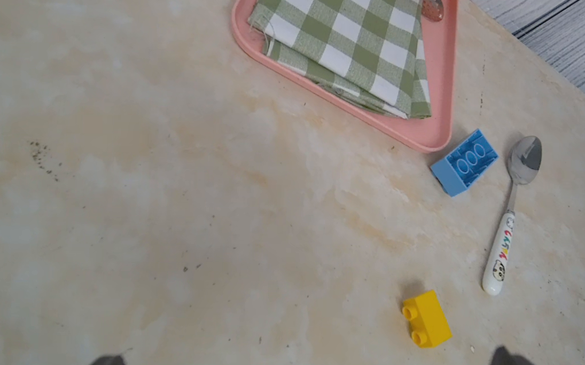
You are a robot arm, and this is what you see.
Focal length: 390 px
What's the distance to pixel (498, 188) from the camera position?
(A) 109 cm
(B) 38 cm
(C) 22 cm
(D) 64 cm
Answer:
(B) 38 cm
Is pixel (435, 357) out past 16 cm from the camera?
(A) Yes
(B) No
Answer:
(A) Yes
Not the pixel distance, the real one: how far is pixel (430, 167) from pixel (188, 189)?
(A) 15 cm
(B) 22 cm
(C) 11 cm
Answer:
(B) 22 cm
Camera distance of pixel (188, 189)?
(A) 35 cm
(B) 25 cm
(C) 18 cm
(D) 49 cm
Answer:
(B) 25 cm
